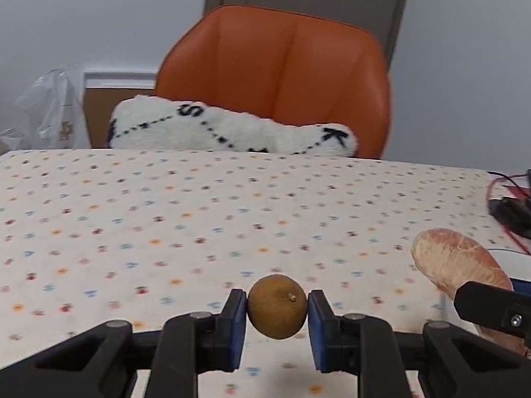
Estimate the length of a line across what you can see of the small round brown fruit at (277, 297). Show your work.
Actual size ≈ 2.7 cm
Edges: (277, 274), (277, 339)
Apparent size = 339 - 274 = 65 px
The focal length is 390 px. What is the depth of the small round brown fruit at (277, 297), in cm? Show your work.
Depth = focal length · actual size / apparent size = 390 · 2.7 / 65 = 16.2 cm
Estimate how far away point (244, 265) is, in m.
0.298
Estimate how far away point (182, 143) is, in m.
0.670
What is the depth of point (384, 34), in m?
1.623
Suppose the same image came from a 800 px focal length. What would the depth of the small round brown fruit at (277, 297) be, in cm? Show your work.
Depth = focal length · actual size / apparent size = 800 · 2.7 / 65 = 33.2 cm
